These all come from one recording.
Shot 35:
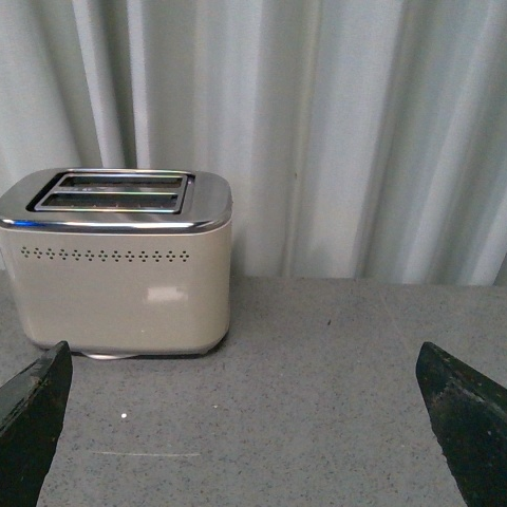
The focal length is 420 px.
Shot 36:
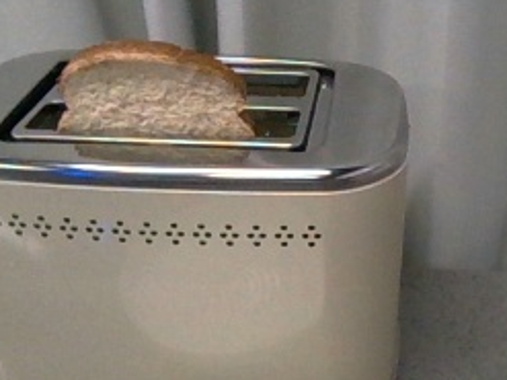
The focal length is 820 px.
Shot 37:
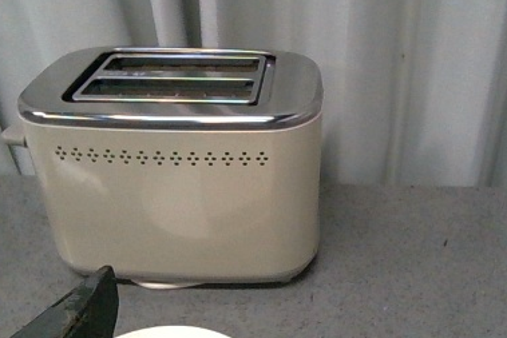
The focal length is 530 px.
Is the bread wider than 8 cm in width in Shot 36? No.
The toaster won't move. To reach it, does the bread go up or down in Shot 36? Down.
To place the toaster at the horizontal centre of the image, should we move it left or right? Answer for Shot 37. Right.
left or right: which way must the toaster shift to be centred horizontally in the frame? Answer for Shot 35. Right.
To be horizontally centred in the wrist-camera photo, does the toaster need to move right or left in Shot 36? Right.
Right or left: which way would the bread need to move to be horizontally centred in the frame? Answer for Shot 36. Right.
